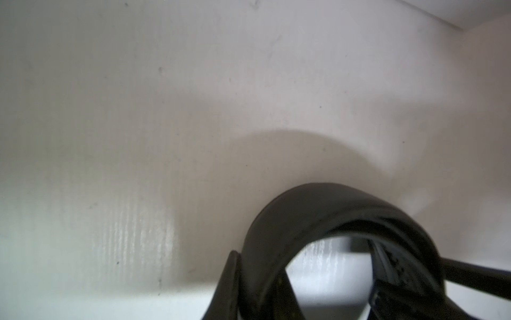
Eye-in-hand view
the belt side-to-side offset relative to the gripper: Right: 9 cm
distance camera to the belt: 11 cm
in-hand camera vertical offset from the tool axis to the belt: Down: 3 cm
